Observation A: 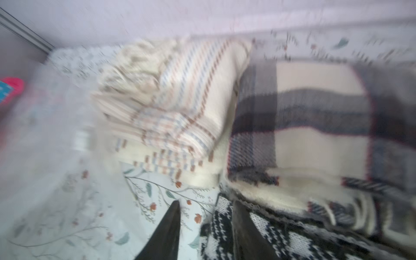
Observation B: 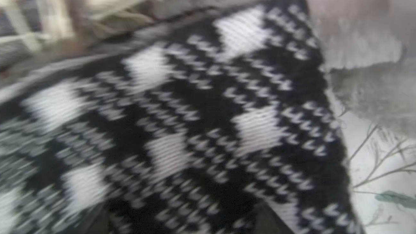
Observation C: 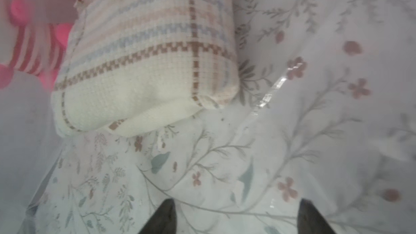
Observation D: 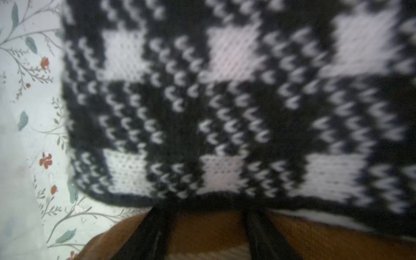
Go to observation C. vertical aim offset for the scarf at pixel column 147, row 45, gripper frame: up: 1.6 in
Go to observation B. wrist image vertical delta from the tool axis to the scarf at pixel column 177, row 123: up: 1.3 in
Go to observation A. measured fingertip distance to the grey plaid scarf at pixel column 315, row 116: 5.7 in
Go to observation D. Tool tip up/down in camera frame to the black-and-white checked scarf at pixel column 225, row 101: up
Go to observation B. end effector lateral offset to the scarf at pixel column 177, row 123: left: 0.1 in
